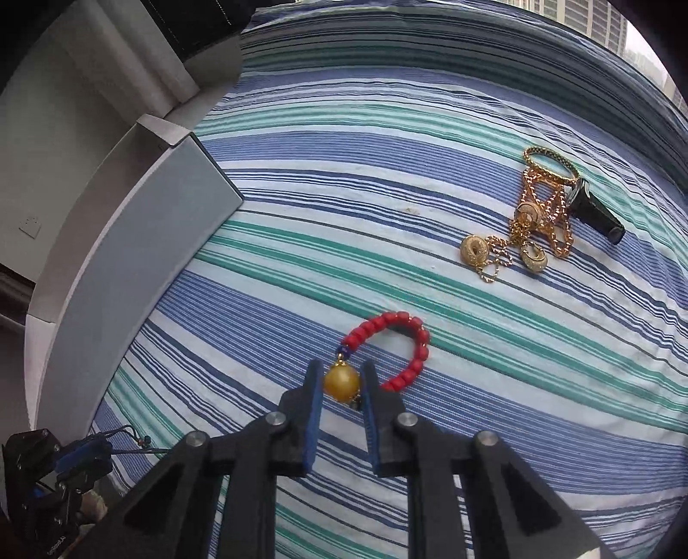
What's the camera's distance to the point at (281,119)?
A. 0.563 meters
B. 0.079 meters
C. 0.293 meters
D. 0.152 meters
C. 0.293 meters
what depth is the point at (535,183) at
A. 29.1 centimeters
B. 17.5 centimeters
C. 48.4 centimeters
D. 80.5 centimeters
B. 17.5 centimeters
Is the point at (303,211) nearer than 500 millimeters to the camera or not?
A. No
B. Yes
B. Yes
